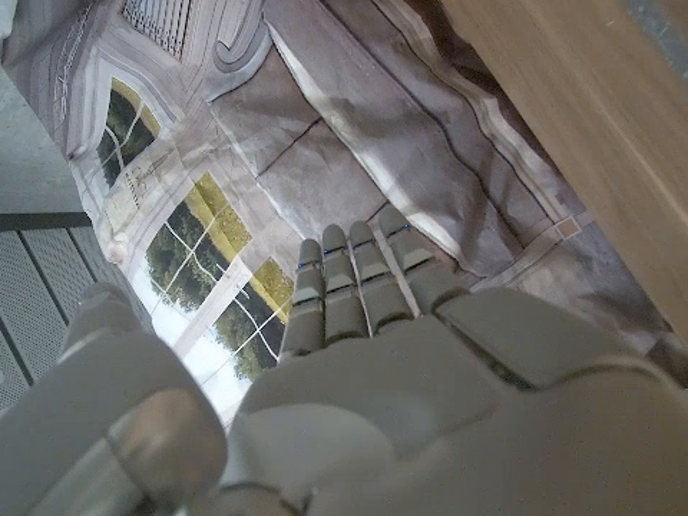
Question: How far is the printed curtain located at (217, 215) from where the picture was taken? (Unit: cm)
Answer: 55.4 centimetres.

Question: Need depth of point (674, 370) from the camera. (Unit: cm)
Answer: I'd say 48.9 centimetres.

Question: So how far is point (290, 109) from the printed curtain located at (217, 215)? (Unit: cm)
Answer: Looks like 21.4 centimetres.

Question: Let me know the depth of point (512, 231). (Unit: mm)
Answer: Looks like 513 millimetres.

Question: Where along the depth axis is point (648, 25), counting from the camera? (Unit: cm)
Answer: Its depth is about 23.4 centimetres.

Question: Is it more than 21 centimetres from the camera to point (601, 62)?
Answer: yes

